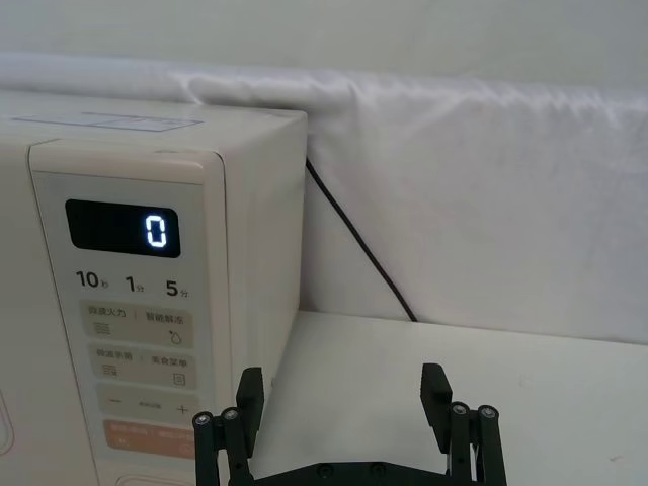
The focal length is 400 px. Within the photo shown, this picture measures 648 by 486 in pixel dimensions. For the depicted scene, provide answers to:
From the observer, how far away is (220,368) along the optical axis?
20.9cm

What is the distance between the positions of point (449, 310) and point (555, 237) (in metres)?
0.15

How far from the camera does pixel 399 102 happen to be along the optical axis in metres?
0.42

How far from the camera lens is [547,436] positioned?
361mm

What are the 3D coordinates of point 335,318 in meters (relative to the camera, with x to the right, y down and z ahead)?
(0.011, 0.091, 0.529)

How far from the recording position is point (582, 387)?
426 mm

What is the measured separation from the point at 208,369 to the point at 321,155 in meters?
0.30

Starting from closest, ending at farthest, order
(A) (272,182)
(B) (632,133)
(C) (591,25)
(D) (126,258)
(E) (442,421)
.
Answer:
(E) (442,421)
(D) (126,258)
(A) (272,182)
(B) (632,133)
(C) (591,25)

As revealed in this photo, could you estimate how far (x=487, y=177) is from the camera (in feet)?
1.44

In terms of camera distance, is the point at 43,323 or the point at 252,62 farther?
the point at 252,62

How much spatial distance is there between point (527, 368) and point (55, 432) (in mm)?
447

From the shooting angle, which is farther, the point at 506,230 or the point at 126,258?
the point at 506,230

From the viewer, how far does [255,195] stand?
9.49 inches

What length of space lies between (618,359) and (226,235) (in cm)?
50.9

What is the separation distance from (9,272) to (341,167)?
328 mm

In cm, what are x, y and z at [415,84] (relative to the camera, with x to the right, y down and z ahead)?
(9.3, -17.4, 41.9)

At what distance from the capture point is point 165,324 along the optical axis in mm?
197

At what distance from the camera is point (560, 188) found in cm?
43.6

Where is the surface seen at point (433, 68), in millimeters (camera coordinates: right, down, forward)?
(136, -233, 509)

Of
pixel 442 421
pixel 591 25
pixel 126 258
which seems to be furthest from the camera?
pixel 591 25

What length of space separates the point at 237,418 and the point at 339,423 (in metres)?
0.24

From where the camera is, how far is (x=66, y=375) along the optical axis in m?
0.22
